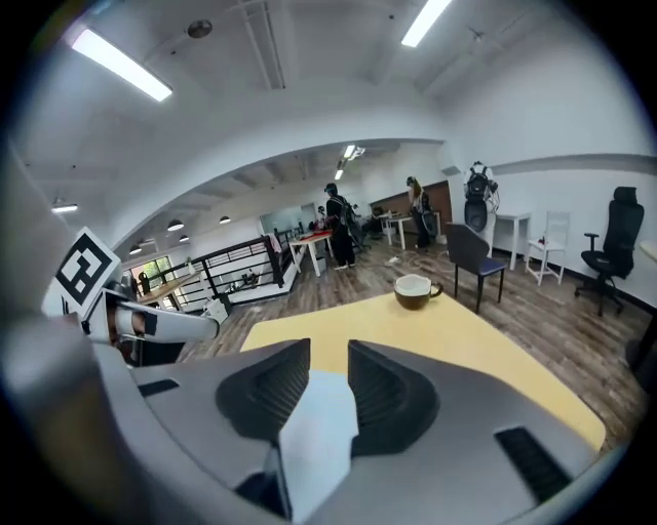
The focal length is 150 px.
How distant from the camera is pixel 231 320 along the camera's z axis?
2094 mm

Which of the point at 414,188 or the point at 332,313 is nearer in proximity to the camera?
the point at 332,313

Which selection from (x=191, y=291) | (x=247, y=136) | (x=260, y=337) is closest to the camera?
(x=260, y=337)

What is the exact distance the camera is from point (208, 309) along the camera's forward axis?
1.95 metres

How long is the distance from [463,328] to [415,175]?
4872mm

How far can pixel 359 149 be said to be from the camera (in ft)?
12.79

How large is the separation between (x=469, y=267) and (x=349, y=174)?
6.04 metres

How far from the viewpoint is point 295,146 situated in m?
2.00

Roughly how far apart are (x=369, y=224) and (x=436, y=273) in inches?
177.38

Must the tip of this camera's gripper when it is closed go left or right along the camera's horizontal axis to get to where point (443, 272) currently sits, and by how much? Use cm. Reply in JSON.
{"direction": "right", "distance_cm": 168.3}

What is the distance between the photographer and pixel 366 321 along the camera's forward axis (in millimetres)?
412

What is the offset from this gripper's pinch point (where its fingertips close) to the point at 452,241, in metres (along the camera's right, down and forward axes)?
(1.082, -0.248, 1.044)

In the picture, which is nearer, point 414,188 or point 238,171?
point 238,171

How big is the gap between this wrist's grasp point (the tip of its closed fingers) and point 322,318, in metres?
0.38

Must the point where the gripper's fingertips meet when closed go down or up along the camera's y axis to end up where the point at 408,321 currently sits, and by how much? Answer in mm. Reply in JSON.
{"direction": "down", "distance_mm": 99}

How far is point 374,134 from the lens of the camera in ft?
6.70

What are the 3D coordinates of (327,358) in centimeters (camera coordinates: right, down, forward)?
(-0.5, 21.8, 32.3)

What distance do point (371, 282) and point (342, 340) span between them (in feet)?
6.58

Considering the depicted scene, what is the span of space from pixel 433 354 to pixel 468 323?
0.438ft

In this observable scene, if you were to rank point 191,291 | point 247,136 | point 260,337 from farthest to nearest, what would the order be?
point 191,291 → point 247,136 → point 260,337

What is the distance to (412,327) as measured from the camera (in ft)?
1.13

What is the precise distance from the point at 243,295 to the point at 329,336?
2866 millimetres

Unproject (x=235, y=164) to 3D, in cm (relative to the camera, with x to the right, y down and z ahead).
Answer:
(-148.9, -156.2, 196.9)

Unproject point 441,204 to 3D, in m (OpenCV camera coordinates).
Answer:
(2.786, -1.474, 3.232)

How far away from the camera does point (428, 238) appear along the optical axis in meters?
3.29

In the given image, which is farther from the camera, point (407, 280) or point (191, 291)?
point (191, 291)

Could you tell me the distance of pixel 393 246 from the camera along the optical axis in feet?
12.88
